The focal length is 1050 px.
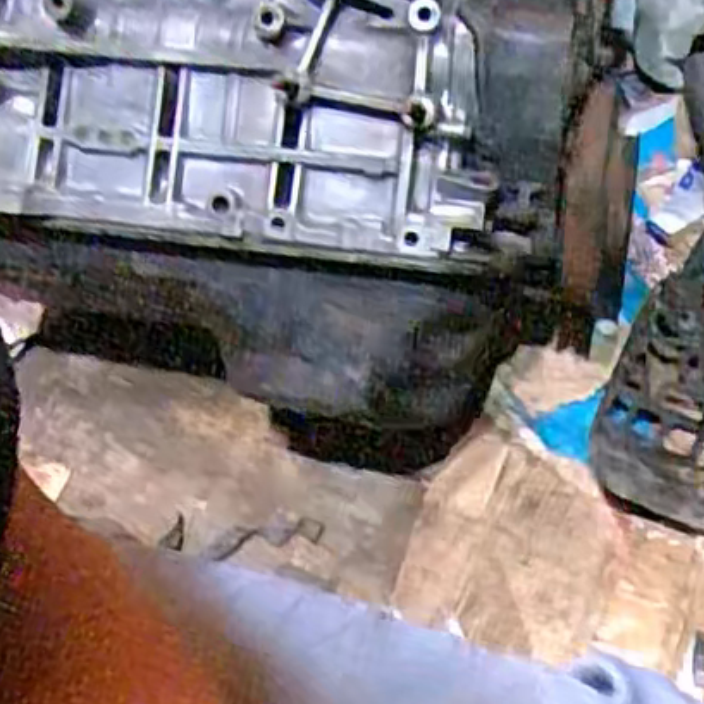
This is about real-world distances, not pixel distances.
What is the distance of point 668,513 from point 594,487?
60mm

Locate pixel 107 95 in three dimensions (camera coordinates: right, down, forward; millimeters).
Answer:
(-170, -180, 738)

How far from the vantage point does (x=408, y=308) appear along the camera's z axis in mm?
718

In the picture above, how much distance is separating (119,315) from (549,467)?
1.171 ft

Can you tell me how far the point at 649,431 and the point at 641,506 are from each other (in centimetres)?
6.8

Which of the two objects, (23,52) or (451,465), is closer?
(23,52)

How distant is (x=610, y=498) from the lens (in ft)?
2.725

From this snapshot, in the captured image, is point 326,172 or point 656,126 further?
point 656,126

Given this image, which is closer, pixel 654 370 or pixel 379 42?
pixel 379 42

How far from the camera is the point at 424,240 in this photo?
2.265 feet

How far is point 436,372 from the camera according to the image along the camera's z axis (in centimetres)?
75.9

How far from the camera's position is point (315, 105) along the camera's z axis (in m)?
0.695

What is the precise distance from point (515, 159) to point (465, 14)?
0.101 metres

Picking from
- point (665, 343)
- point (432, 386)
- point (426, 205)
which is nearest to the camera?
point (426, 205)

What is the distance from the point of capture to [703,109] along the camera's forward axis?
37.01 inches

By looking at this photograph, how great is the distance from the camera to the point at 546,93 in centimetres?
68.8

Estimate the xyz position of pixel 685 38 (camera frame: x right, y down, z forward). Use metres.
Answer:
(0.305, -0.286, 0.925)

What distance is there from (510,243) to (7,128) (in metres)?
0.370

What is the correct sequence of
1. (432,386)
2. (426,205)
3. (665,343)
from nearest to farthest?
(426,205)
(432,386)
(665,343)

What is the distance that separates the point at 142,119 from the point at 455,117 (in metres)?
0.221

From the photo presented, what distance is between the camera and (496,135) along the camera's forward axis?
68.3 centimetres

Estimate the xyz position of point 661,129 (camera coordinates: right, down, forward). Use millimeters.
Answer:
(278, -199, 915)

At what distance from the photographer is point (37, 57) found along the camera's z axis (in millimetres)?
744
